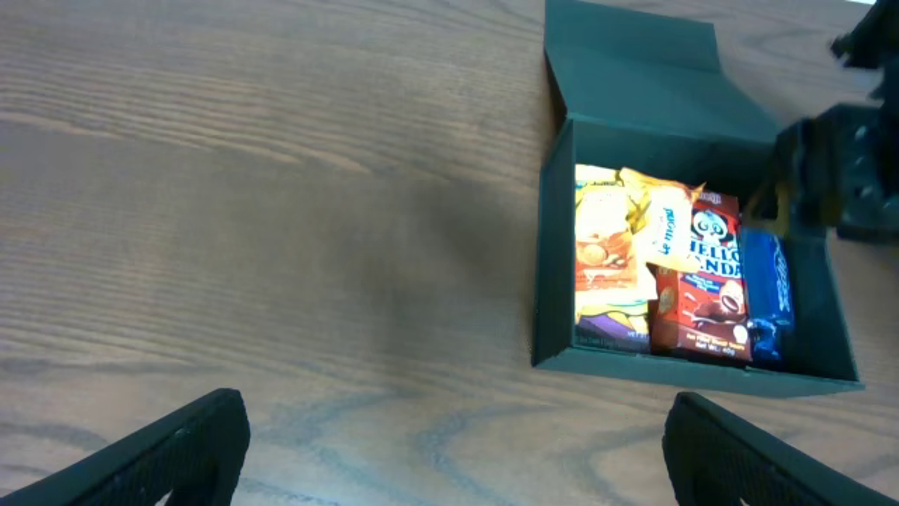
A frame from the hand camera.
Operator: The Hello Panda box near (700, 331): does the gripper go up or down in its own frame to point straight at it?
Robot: You'd move down.
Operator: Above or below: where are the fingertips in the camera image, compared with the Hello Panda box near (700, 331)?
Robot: The fingertips appear below the Hello Panda box near (700, 331) in the camera image.
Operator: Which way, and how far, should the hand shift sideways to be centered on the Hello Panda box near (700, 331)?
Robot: Estimate: 17.8 cm right.
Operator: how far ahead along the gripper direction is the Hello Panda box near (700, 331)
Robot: 19.8 cm in the pointing direction.
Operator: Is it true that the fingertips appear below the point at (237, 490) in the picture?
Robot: No.
